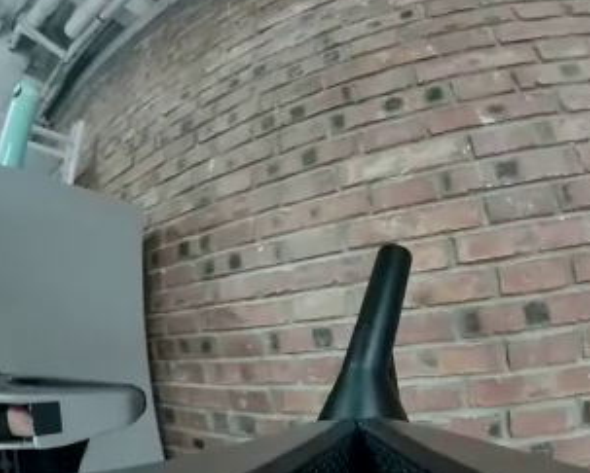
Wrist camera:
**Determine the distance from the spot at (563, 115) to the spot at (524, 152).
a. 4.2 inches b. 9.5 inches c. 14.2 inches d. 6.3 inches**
a

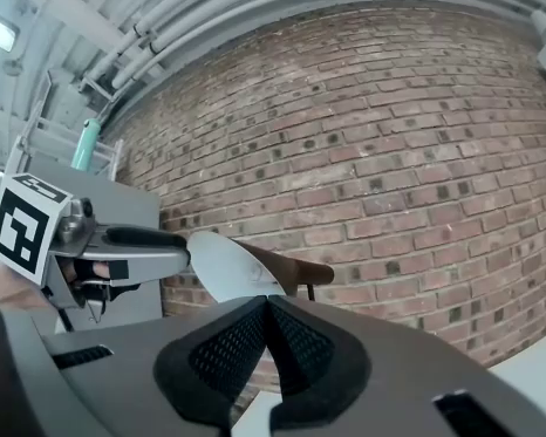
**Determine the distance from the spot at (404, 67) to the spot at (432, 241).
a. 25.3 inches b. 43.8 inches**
a

